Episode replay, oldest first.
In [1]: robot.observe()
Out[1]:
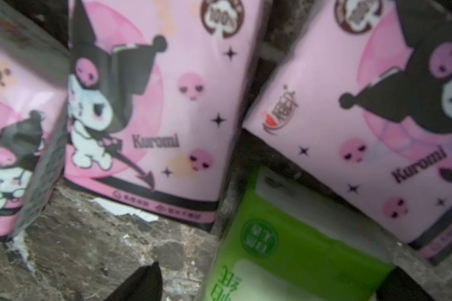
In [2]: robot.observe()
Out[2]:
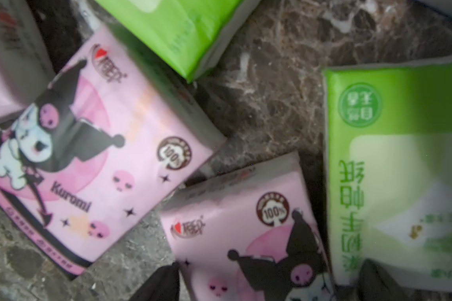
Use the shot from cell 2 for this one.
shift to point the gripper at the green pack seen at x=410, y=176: Right by 4 cm, up by 4 cm
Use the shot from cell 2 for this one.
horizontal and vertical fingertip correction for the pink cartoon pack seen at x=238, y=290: Left by 1 cm, down by 0 cm
